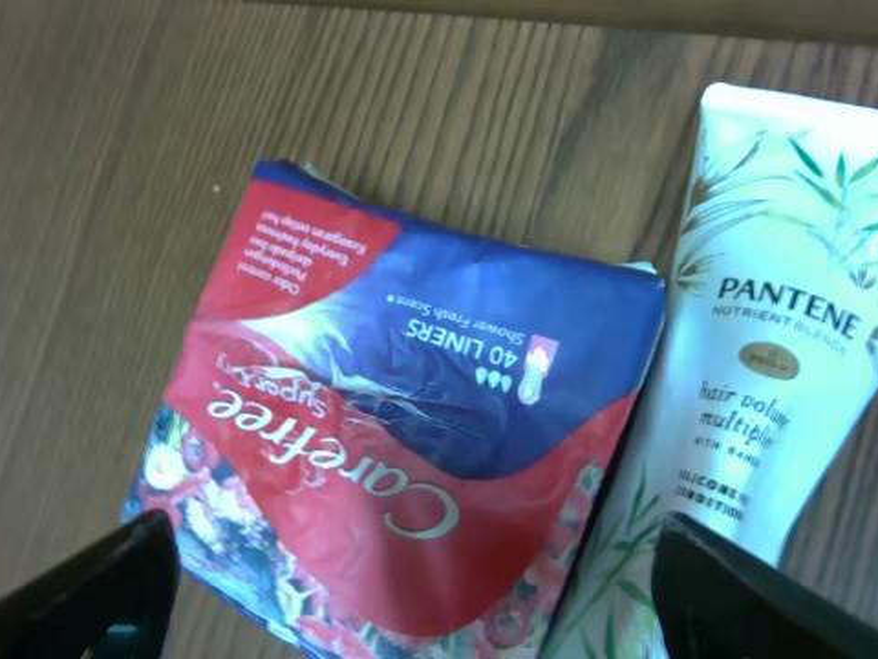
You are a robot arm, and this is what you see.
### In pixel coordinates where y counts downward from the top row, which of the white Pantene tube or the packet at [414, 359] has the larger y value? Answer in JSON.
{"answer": "the packet"}

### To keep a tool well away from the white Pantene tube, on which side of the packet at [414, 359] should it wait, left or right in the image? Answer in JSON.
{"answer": "left"}

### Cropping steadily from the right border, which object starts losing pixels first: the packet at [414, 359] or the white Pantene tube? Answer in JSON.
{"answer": "the white Pantene tube"}

